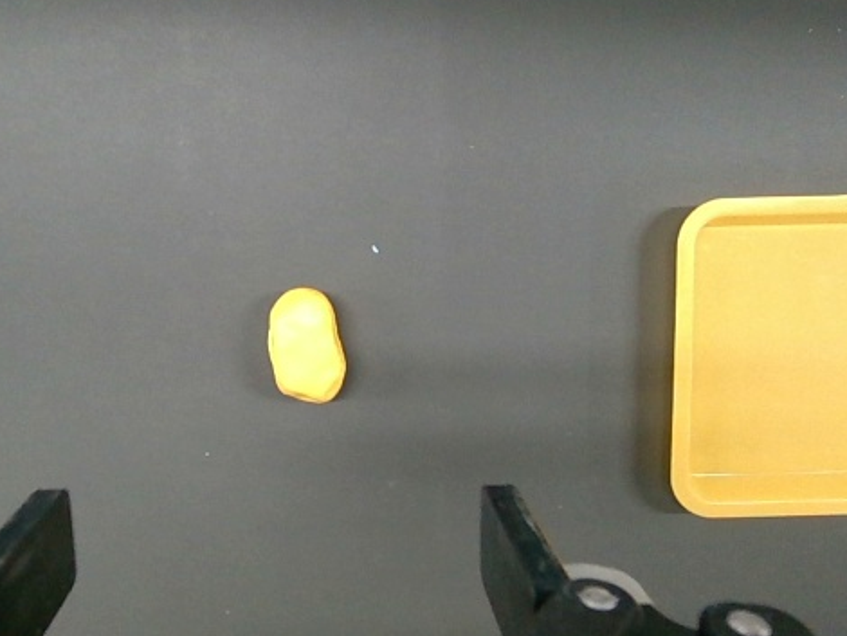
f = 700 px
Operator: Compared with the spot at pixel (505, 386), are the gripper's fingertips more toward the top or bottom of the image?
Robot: The gripper's fingertips are closer to the bottom edge than the spot at pixel (505, 386).
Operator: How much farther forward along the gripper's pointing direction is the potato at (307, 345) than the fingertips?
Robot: That'd be 387 mm.
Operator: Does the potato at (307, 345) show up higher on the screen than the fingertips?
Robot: Yes.
